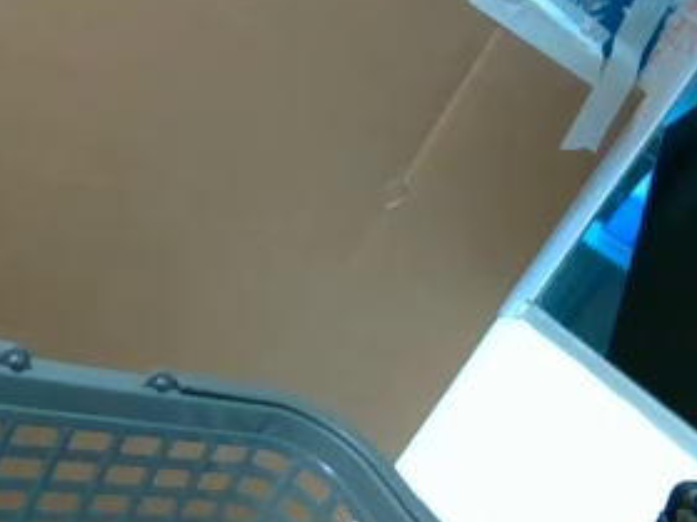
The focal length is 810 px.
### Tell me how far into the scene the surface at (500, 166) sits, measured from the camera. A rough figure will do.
About 28 in from the camera.

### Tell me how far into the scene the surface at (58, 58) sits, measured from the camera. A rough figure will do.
About 17 in from the camera.

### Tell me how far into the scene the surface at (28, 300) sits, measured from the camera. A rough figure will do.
About 20 in from the camera.

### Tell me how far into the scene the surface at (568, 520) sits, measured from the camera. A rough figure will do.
About 30 in from the camera.

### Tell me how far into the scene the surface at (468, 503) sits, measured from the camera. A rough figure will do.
About 32 in from the camera.

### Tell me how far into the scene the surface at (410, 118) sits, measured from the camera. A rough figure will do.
About 24 in from the camera.

